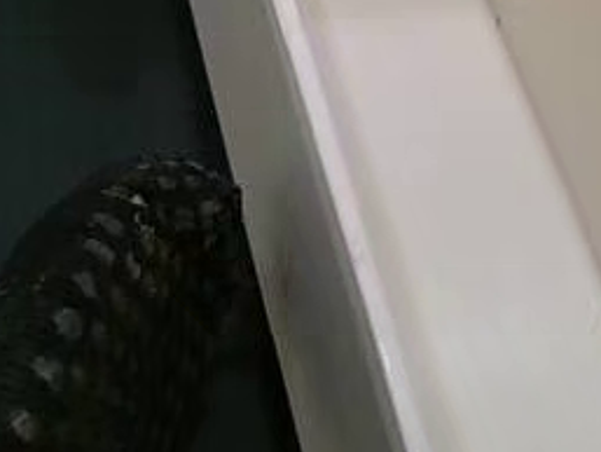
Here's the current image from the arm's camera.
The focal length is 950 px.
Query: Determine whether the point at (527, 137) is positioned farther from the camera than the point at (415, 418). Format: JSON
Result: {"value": true}
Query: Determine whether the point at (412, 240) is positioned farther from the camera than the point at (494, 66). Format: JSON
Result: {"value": false}
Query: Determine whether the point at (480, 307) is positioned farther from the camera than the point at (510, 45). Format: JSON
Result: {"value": false}
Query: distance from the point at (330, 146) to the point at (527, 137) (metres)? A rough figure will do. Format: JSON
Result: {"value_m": 0.07}
